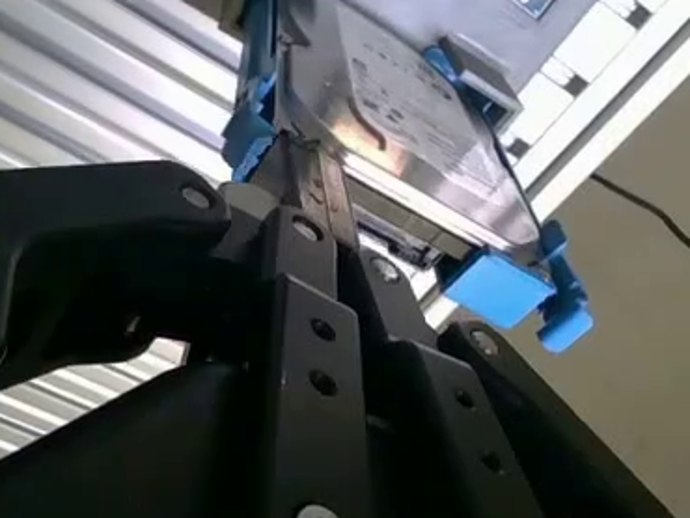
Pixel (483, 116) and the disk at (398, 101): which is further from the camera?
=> Pixel (483, 116).
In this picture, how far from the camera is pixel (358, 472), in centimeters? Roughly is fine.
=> 8 centimeters.
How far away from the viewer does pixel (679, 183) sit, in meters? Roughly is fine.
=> 1.44 meters.
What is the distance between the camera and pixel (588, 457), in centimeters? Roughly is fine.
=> 10 centimeters.
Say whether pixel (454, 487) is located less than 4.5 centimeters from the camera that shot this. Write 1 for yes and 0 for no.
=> 0
